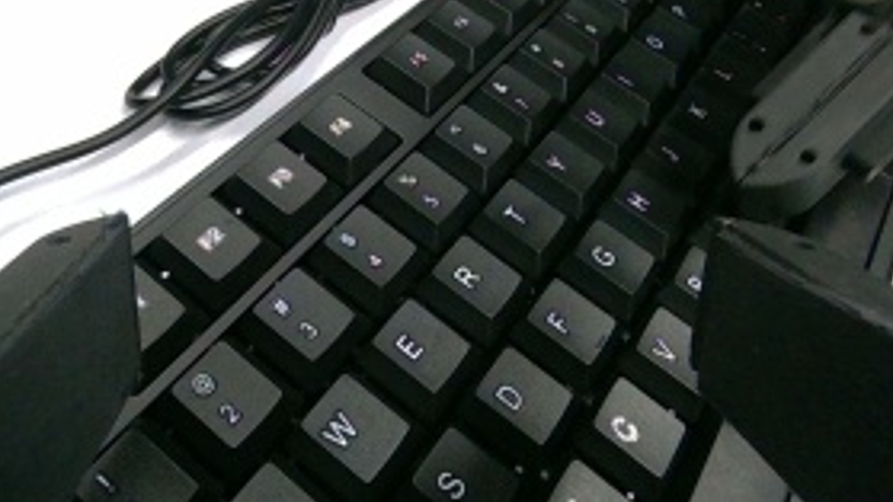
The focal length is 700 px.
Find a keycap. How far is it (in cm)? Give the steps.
Position in the image: (417, 359)
Edge pixels: (379, 330), (457, 391)
Span in the image = sqrt((457 - 379)^2 + (391 - 330)^2) = 99 px
Actual span: about 1.7 cm
Depth = focal length * actual span / span in the image = 700 * 1.7 / 99 = 12.0 cm
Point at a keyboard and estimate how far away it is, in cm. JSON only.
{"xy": [417, 423], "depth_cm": 11.8}
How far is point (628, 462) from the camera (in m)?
0.118
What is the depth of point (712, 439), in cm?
12.5
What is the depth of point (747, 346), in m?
0.080
